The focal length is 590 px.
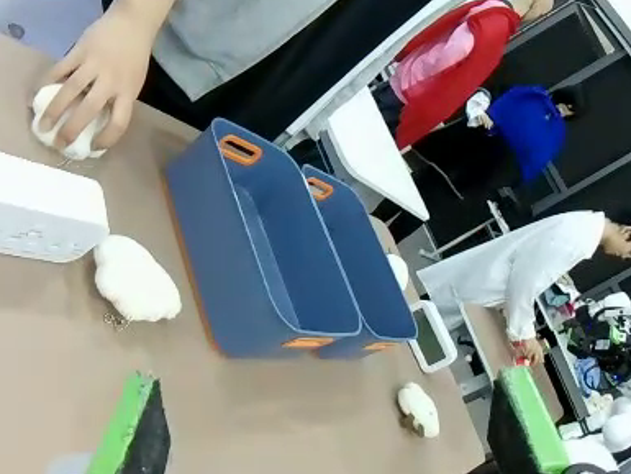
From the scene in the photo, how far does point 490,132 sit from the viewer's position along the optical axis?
11.599 ft

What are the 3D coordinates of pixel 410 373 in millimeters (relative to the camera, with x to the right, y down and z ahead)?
(172, 247, 1051)

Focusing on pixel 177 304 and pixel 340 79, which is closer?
pixel 177 304

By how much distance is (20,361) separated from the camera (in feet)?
1.361

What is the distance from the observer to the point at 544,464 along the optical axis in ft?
0.379

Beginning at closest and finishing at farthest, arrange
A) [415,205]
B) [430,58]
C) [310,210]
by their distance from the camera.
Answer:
[310,210], [415,205], [430,58]

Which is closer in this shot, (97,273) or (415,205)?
(97,273)

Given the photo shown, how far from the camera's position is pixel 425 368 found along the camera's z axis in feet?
3.630

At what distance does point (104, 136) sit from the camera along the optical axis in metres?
0.576

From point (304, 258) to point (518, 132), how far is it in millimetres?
2968

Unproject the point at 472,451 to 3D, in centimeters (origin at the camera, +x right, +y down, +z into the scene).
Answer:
(31.7, 43.7, 112.5)

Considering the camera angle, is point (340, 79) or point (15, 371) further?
point (340, 79)

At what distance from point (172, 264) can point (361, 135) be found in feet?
3.745

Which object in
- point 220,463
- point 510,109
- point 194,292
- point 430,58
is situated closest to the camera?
point 220,463

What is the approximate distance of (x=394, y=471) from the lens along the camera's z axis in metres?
0.822

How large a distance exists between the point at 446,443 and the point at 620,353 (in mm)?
413

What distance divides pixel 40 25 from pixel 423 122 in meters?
1.715

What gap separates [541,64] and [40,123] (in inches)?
217.39

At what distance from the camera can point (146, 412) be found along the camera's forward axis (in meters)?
0.139

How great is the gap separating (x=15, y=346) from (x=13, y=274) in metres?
0.065

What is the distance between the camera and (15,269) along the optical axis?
45.2cm

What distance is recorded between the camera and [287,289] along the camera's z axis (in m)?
0.811

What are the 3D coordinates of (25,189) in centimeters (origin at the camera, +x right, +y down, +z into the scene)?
(-21.7, -3.5, 40.8)
